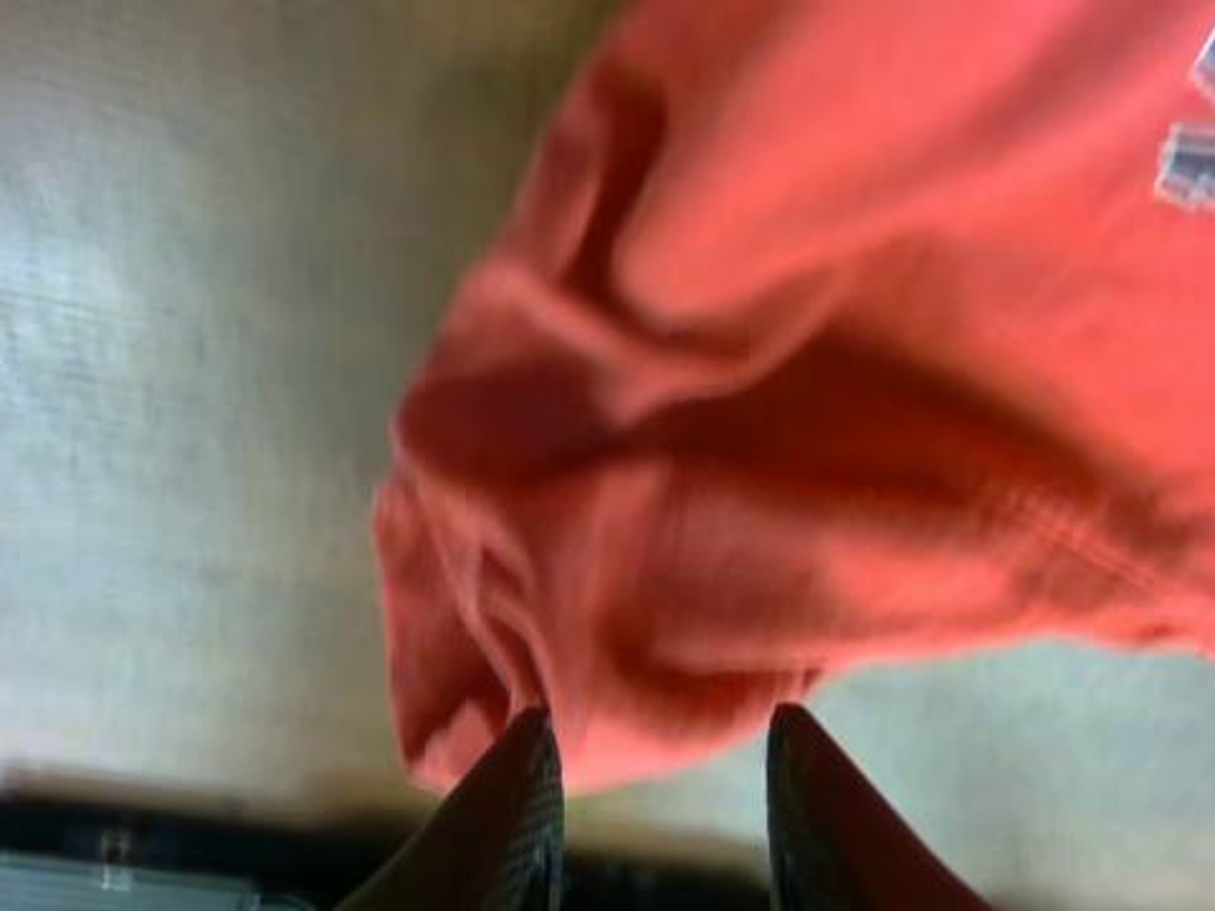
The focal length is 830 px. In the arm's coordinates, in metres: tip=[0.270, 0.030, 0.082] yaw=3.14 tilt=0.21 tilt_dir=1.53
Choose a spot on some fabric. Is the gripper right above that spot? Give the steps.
Fabric: pixel (958, 350)
Where the gripper would land: (670, 367)
Offset right in the image ≈ 0.059 m
Offset up in the image ≈ -0.003 m
Image right, in the arm's axes = (cos(yaw), sin(yaw)) = (cos(3.14), sin(3.14)) = (-1.000, 0.002)
Image up, in the arm's axes = (-sin(yaw), cos(yaw)) = (-0.002, -1.000)
Move = offset right × image right + offset up × image up = 0.059 × (-1.000, 0.002) + (-0.003) × (-0.002, -1.000) = (-0.059, 0.003) m
Target = tip + move = (0.270, 0.030) + (-0.059, 0.003) = (0.211, 0.033) m
Distance to move = √((-0.059)² + 0.003²) = 0.059 m
Lined up (within 0.02 m)? 0.059 ≥ 0.02, so no
